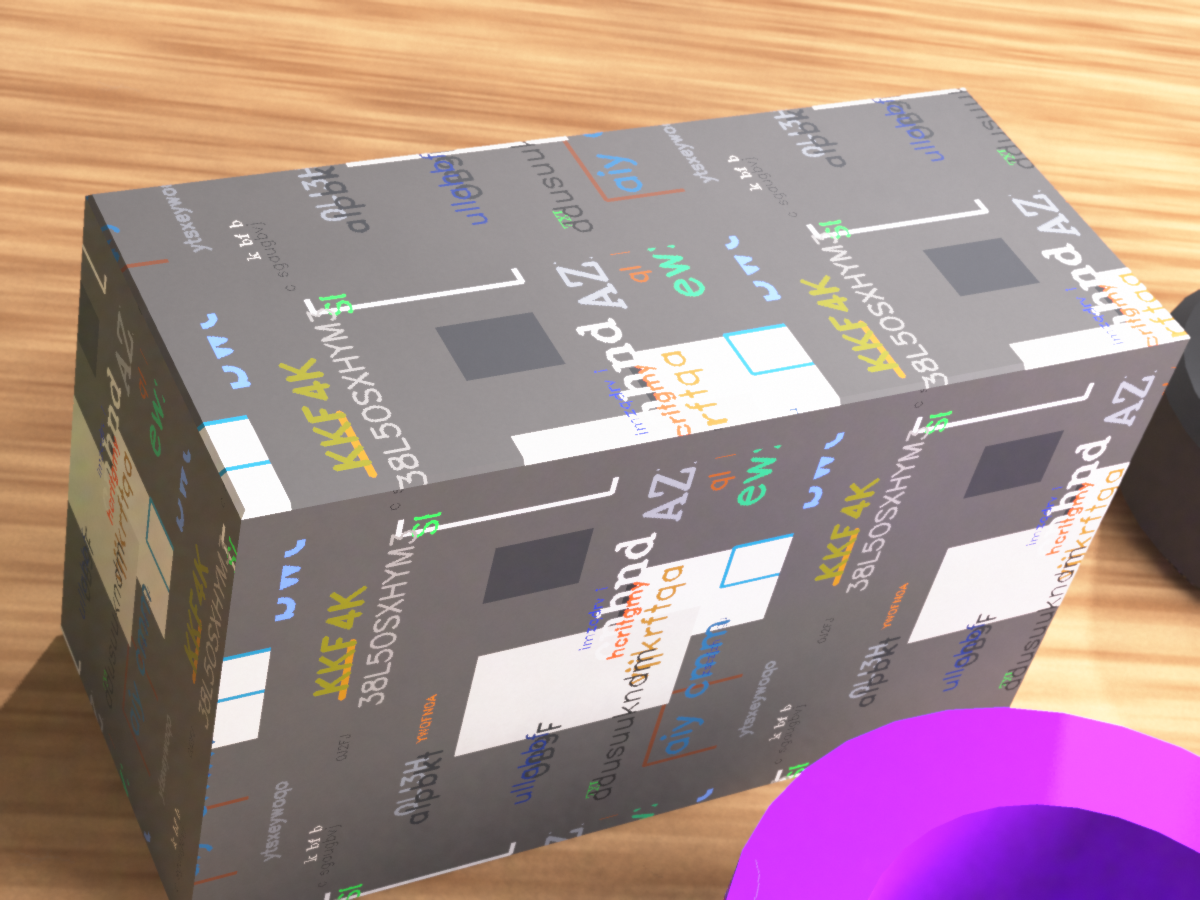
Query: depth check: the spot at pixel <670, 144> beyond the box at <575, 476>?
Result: yep
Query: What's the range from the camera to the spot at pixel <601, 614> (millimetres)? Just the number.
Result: 352
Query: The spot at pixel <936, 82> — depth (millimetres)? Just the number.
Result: 599
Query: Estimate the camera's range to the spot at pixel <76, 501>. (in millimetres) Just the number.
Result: 380
